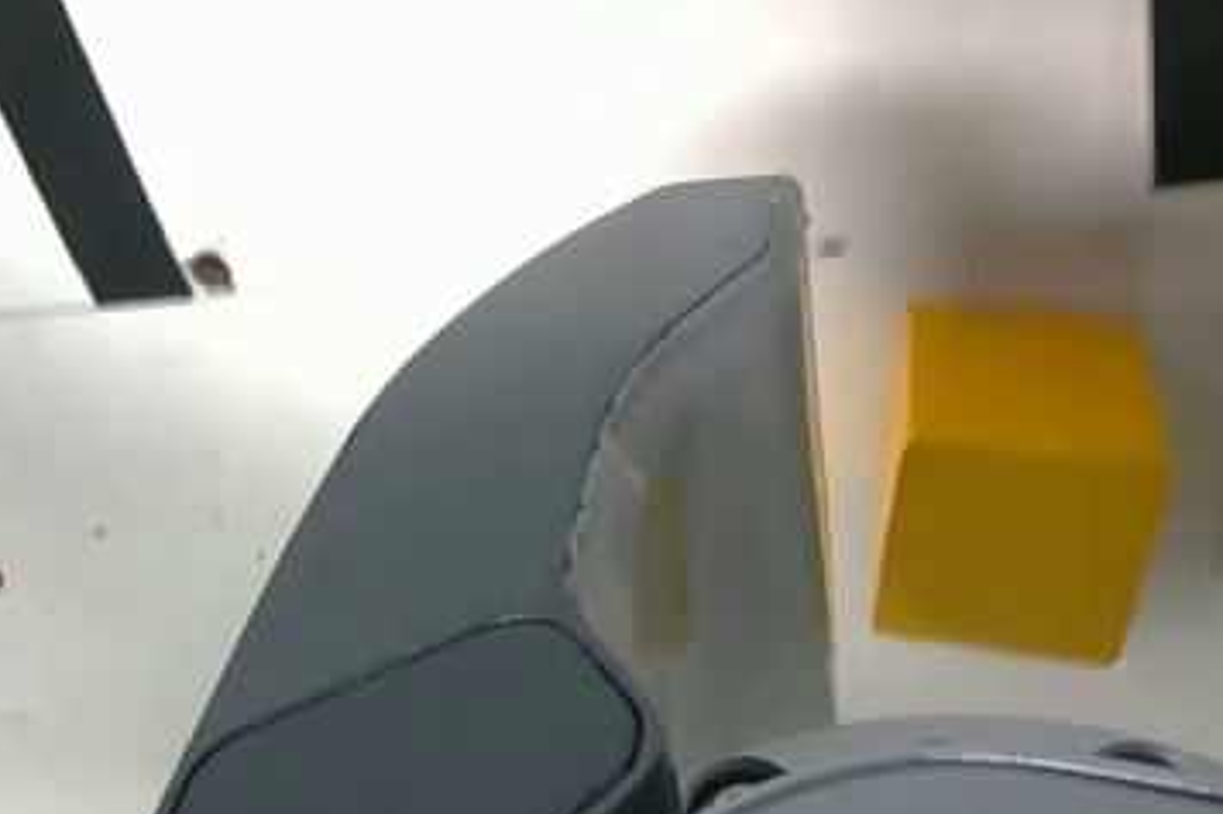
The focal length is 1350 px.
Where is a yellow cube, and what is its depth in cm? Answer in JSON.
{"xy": [1028, 458], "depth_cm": 19.4}
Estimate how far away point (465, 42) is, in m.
0.212
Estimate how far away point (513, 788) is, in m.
0.067
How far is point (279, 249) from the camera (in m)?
0.235
